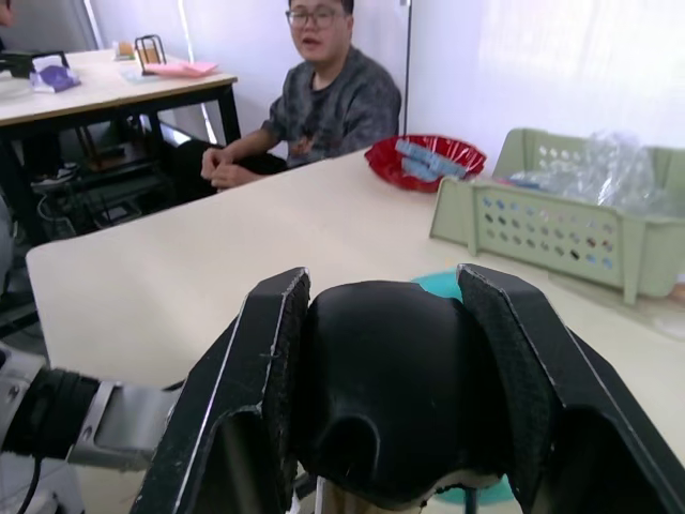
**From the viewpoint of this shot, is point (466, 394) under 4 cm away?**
No

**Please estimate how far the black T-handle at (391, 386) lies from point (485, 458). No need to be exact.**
~2 cm

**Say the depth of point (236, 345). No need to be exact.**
~6 cm

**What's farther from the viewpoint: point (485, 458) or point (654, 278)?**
Point (654, 278)

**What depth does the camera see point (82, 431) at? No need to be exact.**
~29 cm

